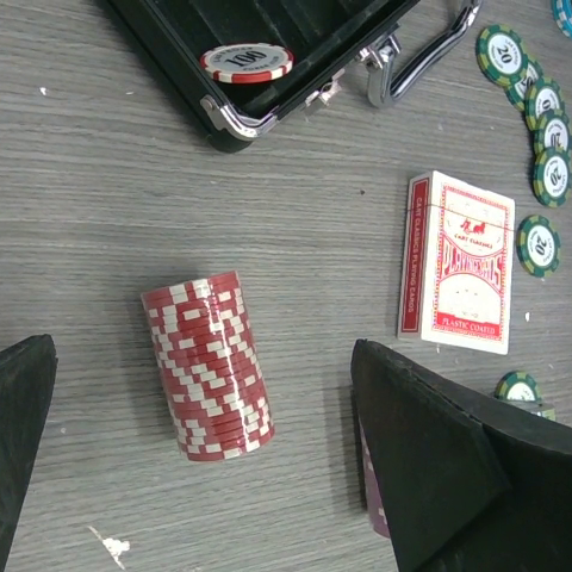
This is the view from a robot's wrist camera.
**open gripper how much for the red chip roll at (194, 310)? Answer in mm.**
Looks like 37 mm.

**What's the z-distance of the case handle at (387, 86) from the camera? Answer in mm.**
The camera is 260 mm from the case handle at (387, 86).

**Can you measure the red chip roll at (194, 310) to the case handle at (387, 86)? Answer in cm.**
Somewhere around 16.2 cm.

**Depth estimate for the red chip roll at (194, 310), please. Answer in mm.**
Close to 190 mm.

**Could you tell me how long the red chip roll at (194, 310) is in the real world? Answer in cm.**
Best guess, 6.7 cm.

